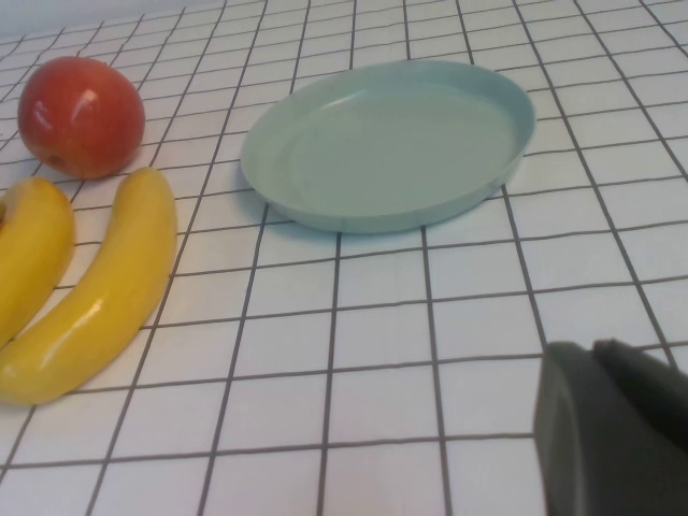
> Can you measure the spot at (445, 182) to the spot at (80, 327), in centimetres? Round it.
24 cm.
> Does the spot at (516, 141) lie beyond 20 cm of the camera? Answer yes or no.
Yes.
> Figure out whether the spot at (168, 424) or the spot at (473, 37) is nearer the camera.
The spot at (168, 424).
> Who's farther from the camera here, the spot at (271, 288) or the spot at (80, 327)?
The spot at (271, 288).
> Could you estimate how far the spot at (445, 182) is from the camera, in centimetres? Round it.
44 cm.
